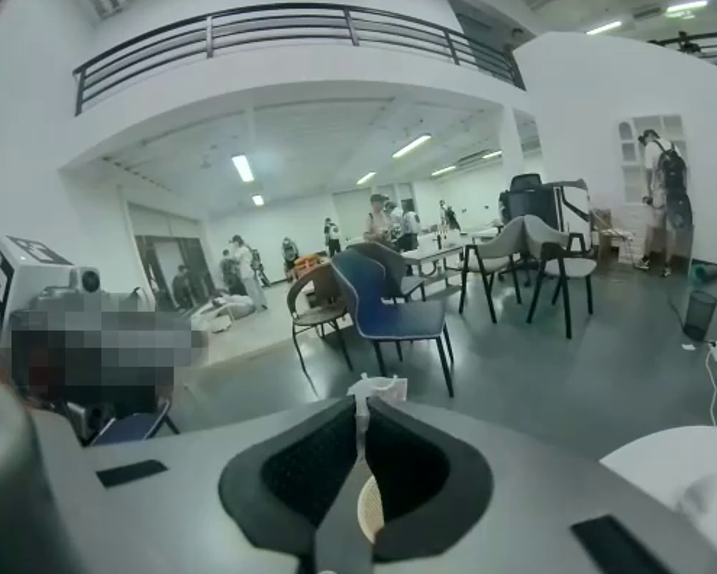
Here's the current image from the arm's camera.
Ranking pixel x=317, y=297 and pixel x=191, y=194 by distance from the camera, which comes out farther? Of pixel x=317, y=297 and pixel x=191, y=194, the camera is farther from pixel x=191, y=194.
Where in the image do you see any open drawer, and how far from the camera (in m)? No open drawer in view, so I can't say.
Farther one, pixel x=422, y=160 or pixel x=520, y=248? Of pixel x=422, y=160 and pixel x=520, y=248, the camera is farther from pixel x=422, y=160.
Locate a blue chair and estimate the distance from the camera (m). x=393, y=306, 1.35 metres
